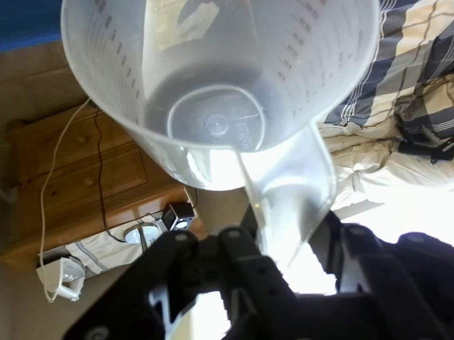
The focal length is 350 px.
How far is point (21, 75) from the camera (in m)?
1.436
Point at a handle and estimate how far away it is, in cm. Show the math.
Position in the image: (288, 170)
Edge pixels: (252, 206), (335, 188)
Apparent size = sqrt((335 - 252)^2 + (206 - 188)^2) = 85 px
Real size ≈ 3.4 cm
Depth = focal length * real size / apparent size = 350 * 3.4 / 85 = 14.0 cm
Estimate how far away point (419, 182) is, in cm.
137.0
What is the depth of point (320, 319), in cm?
8.9
